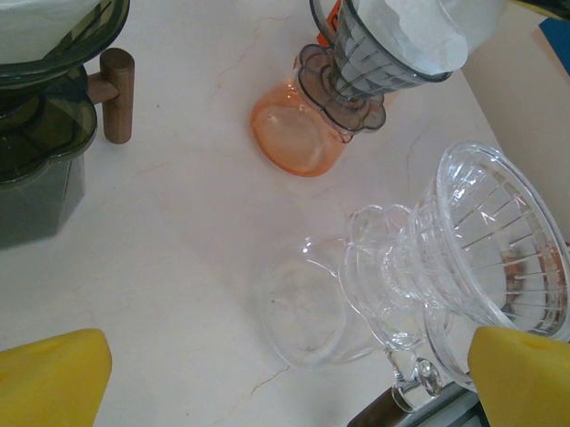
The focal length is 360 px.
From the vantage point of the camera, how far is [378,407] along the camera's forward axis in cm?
24.1

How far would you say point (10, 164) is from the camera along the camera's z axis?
15.5 centimetres

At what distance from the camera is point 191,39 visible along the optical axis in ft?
1.23

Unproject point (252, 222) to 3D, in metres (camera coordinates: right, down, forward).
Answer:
(-0.029, 0.008, 0.327)

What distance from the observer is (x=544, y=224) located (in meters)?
0.20

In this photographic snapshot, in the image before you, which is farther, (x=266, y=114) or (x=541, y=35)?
(x=541, y=35)

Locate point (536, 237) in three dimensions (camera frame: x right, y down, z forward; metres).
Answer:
(0.141, 0.014, 0.200)

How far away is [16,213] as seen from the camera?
0.625 feet

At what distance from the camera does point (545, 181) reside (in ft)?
2.18

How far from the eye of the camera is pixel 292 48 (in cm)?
45.9

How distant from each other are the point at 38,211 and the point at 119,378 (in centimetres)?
11.6

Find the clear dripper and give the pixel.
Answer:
[488, 239]

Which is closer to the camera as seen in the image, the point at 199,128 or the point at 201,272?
the point at 201,272

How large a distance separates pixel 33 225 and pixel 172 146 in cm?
13.1

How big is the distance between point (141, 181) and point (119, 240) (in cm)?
5.2

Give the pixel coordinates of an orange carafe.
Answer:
(292, 130)

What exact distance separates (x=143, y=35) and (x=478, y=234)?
13.41 inches

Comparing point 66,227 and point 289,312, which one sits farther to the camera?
point 289,312

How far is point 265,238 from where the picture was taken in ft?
1.07
